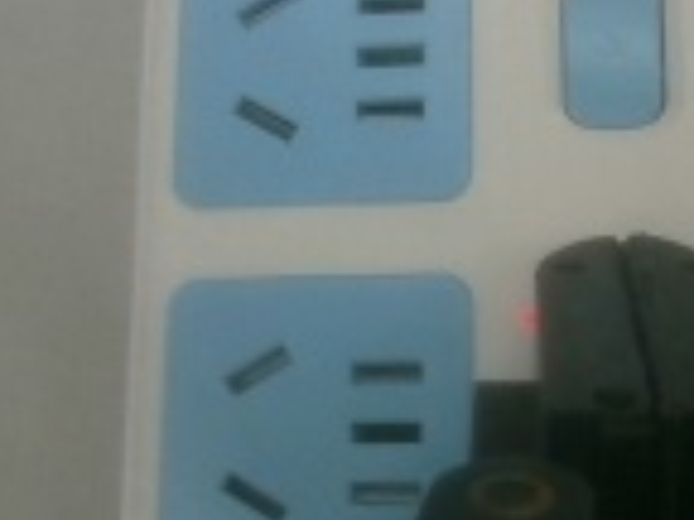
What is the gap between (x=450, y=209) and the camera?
11.5cm

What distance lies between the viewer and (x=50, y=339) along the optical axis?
0.516 ft

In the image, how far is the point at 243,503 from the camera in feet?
0.38

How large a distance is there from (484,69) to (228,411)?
4.7 centimetres

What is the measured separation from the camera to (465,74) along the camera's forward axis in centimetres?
11.7

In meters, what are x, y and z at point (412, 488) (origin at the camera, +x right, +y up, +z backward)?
(0.007, -0.024, -0.111)

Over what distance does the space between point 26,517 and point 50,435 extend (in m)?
0.01

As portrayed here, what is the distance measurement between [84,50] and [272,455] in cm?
7.7

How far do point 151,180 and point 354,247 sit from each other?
0.083 ft

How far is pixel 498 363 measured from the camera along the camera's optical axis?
11.1 cm

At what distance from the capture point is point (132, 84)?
161 millimetres

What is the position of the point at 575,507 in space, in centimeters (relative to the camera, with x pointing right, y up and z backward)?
(1.5, -1.7, -6.9)

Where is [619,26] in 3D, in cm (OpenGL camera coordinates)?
(3.0, 2.6, -11.3)

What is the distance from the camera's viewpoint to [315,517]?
0.11m

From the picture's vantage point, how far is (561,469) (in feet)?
0.24

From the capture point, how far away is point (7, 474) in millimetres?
156
